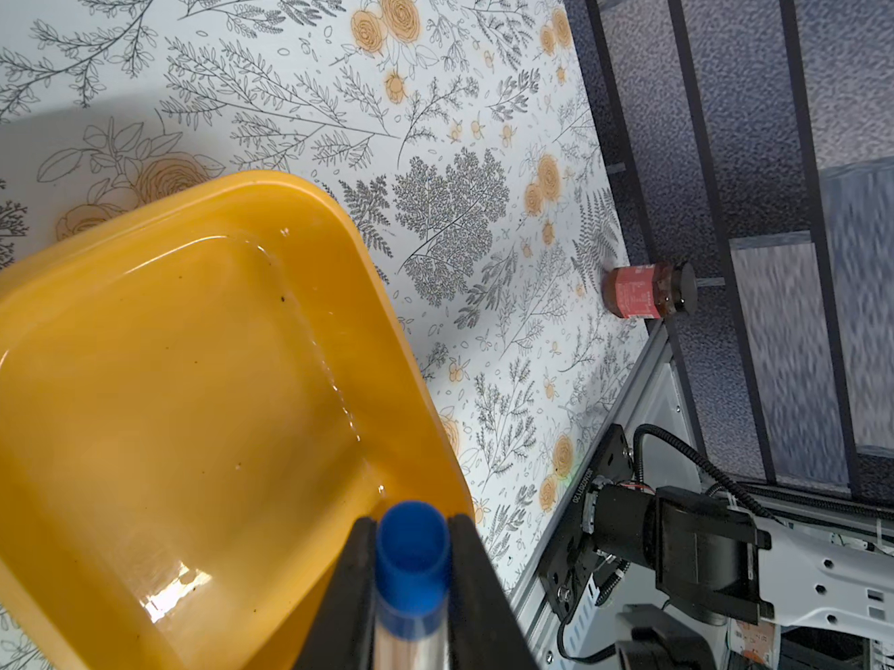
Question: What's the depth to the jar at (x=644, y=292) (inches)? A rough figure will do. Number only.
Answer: 19

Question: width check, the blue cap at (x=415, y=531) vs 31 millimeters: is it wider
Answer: No

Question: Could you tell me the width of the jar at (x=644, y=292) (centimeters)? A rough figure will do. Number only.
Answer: 5

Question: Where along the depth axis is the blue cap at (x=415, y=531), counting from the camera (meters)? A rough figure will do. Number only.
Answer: 0.08

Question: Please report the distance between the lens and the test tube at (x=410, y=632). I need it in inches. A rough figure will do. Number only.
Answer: 3

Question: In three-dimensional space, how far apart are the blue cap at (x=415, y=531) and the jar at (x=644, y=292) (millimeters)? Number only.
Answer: 485

